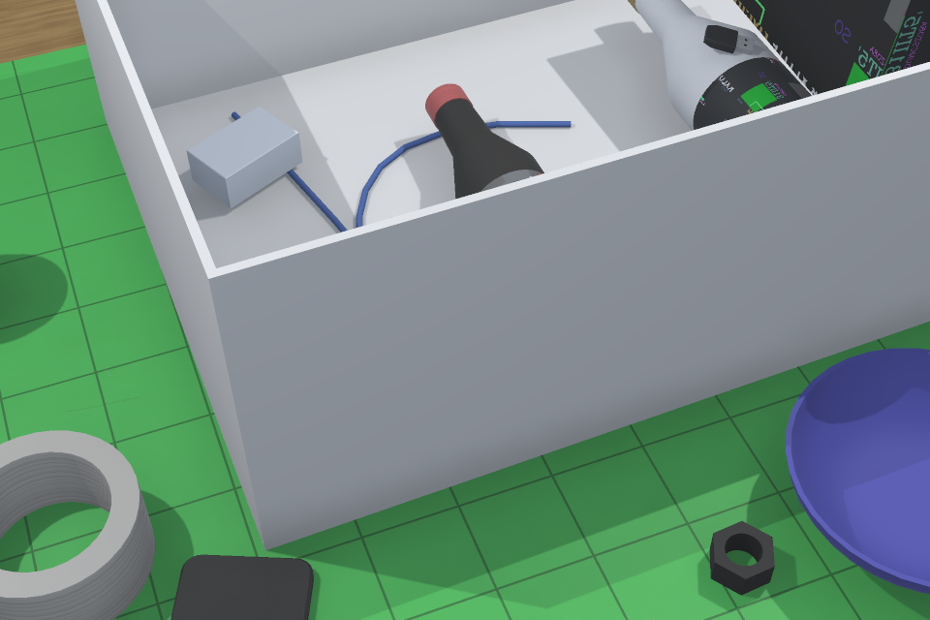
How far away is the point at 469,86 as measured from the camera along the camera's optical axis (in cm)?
104.2

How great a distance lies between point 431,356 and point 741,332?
0.203 meters

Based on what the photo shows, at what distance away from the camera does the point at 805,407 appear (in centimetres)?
79.4

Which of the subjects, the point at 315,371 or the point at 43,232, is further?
the point at 43,232

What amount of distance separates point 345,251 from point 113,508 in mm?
213

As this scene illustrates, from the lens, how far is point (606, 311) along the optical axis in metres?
0.744

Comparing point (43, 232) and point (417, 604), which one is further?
point (43, 232)

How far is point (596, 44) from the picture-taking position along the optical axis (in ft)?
3.527

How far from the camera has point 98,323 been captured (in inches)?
35.03

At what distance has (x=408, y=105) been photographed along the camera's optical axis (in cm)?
102.8

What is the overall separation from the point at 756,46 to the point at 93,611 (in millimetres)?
565

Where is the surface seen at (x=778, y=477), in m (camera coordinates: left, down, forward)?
(-0.181, 0.097, 0.806)

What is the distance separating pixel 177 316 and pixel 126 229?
0.302ft

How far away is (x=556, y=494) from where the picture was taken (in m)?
0.799

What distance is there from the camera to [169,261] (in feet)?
2.701

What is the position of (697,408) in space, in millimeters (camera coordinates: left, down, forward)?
(-140, 59, 840)

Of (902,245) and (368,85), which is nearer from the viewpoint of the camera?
(902,245)

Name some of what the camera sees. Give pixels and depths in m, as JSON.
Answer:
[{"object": "USB stick", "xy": [728, 40], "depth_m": 0.939}]
